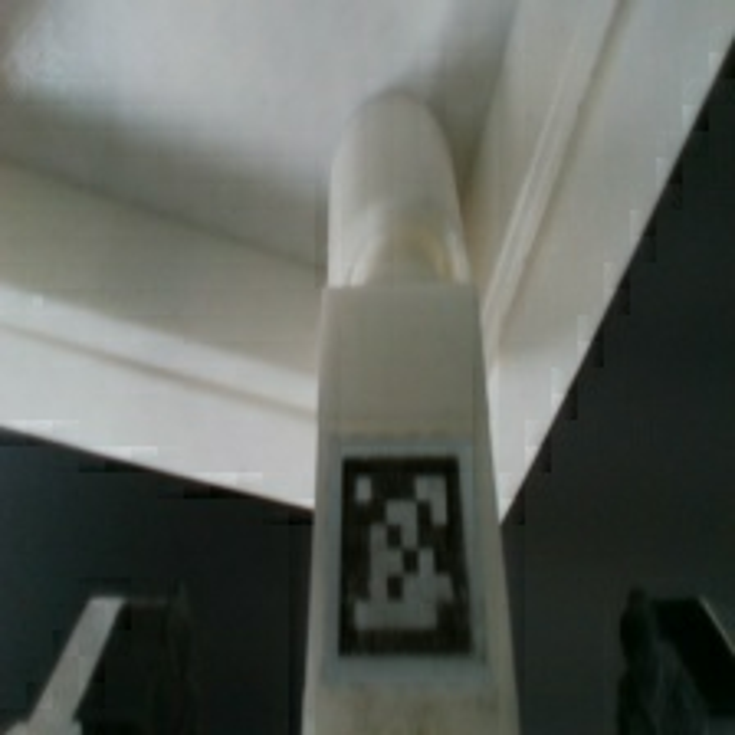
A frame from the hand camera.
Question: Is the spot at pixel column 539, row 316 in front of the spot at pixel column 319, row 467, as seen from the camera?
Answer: No.

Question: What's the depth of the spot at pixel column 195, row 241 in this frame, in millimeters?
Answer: I'd estimate 138 mm.

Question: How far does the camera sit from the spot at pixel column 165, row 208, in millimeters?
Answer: The camera is 137 mm from the spot at pixel column 165, row 208.

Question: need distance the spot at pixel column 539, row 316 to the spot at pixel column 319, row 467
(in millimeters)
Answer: Approximately 59 mm.

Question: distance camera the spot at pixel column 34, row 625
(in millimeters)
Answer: Around 216 mm.

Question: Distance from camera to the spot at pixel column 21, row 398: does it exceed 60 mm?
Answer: Yes.

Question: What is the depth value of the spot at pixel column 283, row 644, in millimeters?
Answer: Roughly 230 mm.

